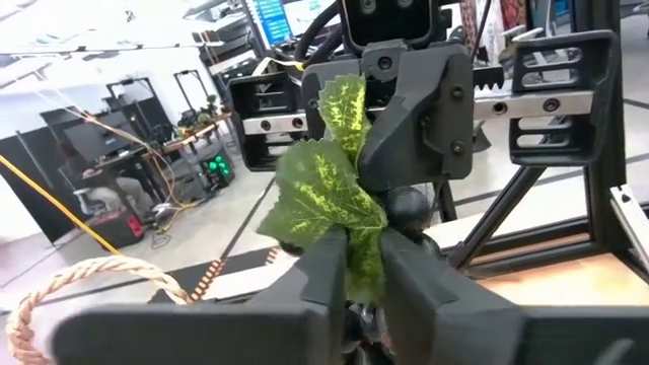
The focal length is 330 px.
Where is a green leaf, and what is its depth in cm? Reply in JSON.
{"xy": [343, 91], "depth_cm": 12.1}
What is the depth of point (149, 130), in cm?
449.0
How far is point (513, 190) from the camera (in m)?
0.459
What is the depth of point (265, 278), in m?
0.706
